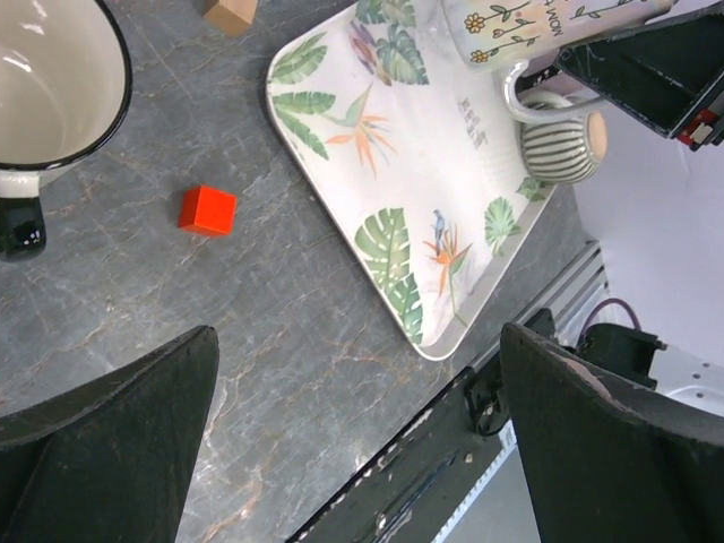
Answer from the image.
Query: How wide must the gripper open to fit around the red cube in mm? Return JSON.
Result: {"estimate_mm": 31}
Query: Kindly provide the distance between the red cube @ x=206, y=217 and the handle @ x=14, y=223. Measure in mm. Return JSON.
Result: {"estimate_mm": 123}
